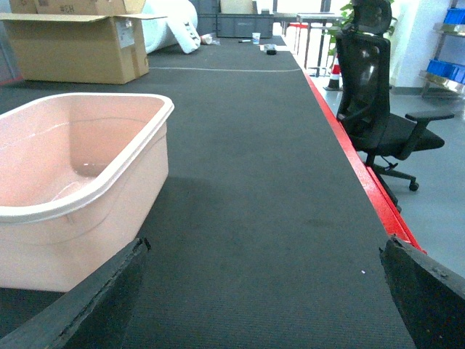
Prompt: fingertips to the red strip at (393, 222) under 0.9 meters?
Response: Yes

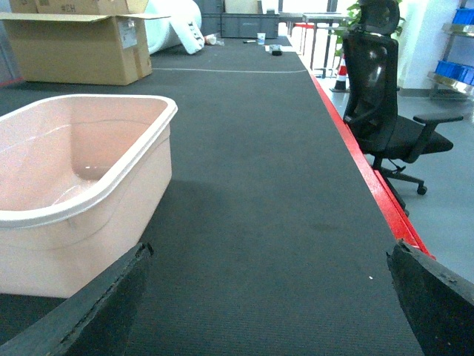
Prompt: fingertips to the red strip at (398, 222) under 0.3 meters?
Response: No

